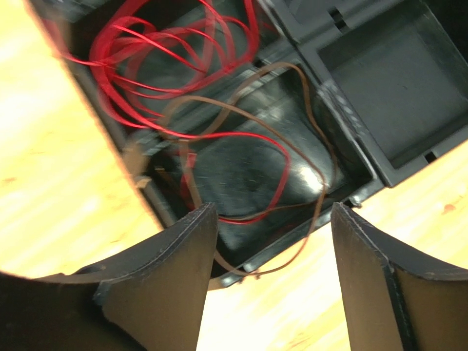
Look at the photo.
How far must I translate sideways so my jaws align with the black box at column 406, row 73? Right by 12.7 centimeters.
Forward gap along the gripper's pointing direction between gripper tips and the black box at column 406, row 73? 18.4 centimeters.
